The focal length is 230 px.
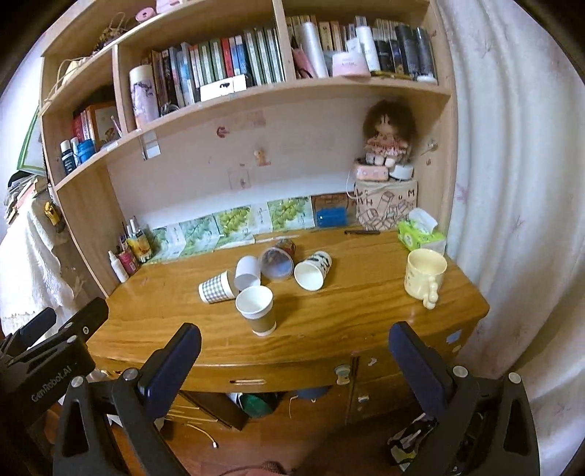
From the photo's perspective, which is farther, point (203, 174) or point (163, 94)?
point (203, 174)

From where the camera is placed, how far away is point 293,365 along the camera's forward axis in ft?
1.267

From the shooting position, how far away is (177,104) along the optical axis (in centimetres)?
43.1

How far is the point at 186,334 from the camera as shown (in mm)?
89

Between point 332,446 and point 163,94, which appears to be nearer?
point 163,94

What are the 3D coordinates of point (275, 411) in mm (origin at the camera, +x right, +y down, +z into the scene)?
(-98, 732, 895)

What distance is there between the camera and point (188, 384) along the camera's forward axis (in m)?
0.466

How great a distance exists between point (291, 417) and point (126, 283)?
916 millimetres

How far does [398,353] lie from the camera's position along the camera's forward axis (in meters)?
0.092

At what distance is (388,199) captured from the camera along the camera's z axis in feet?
2.084

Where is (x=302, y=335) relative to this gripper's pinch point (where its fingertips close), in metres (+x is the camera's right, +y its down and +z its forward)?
(0.012, 0.113, 0.294)

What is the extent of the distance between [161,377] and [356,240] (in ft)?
2.172

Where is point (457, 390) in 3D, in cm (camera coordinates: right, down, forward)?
(5.7, 4.6, 5.4)

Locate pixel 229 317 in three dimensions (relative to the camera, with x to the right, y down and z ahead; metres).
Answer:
(-0.153, 0.135, 0.489)

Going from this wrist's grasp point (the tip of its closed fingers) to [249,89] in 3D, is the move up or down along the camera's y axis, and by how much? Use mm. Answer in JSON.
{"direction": "up", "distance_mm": 363}

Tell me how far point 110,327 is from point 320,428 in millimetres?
924

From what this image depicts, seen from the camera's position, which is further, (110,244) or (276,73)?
(110,244)

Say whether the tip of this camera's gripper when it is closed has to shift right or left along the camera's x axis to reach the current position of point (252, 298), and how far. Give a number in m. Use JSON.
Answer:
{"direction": "left", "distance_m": 0.085}

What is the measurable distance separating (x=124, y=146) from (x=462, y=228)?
3.814ft

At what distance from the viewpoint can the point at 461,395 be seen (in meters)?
0.050

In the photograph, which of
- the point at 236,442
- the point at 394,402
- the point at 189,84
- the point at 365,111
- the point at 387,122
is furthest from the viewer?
the point at 236,442

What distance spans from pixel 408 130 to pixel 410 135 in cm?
1.6

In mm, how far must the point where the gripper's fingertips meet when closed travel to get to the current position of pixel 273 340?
320

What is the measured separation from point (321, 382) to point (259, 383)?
13.8 cm

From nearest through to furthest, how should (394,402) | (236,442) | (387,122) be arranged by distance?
(387,122) < (394,402) < (236,442)

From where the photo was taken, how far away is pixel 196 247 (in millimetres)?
807

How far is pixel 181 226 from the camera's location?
31.73 inches
